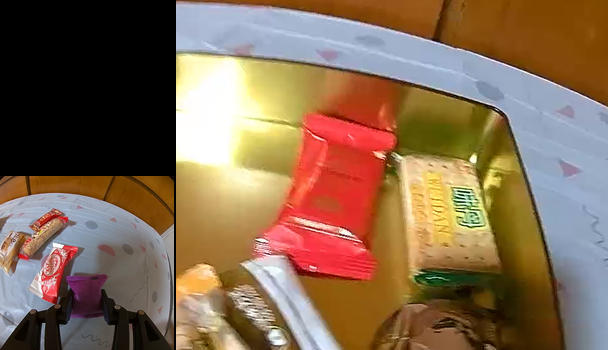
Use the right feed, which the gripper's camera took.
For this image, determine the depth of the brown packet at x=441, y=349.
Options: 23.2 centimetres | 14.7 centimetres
14.7 centimetres
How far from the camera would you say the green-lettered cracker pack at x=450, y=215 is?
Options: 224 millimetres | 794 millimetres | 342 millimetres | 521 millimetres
224 millimetres
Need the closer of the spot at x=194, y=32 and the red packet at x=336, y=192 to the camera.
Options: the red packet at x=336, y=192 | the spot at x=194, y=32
the red packet at x=336, y=192
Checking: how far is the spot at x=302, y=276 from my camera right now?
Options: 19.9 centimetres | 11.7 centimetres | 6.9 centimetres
19.9 centimetres
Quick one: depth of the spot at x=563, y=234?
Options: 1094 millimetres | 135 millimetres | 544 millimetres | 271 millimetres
271 millimetres
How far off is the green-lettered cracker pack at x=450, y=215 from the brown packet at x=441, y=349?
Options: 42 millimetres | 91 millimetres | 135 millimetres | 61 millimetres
91 millimetres
